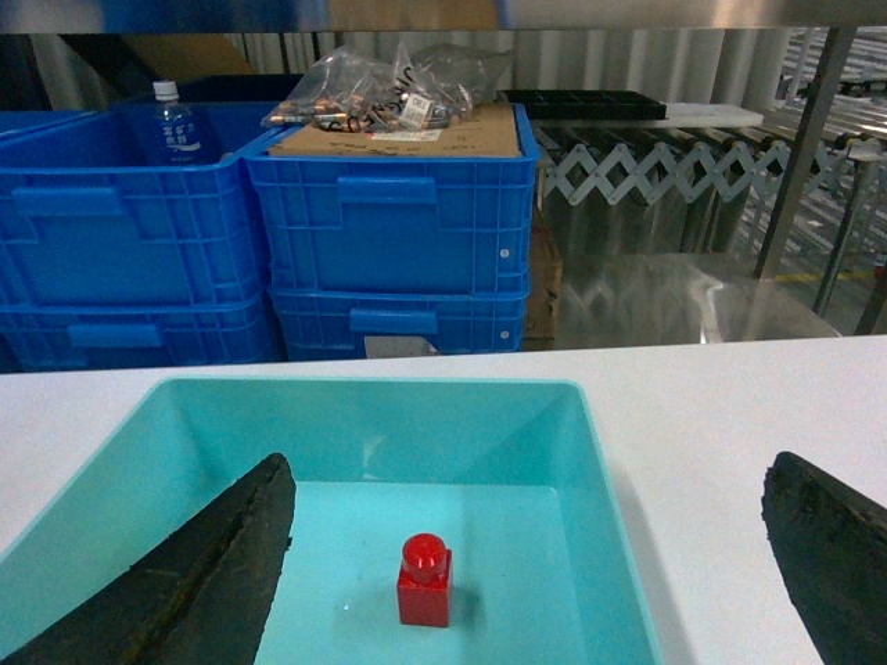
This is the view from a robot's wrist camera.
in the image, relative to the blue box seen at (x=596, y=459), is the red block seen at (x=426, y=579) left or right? Left.
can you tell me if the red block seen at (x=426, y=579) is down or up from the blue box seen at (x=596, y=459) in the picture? Down.
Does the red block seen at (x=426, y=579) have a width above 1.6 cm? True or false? True.
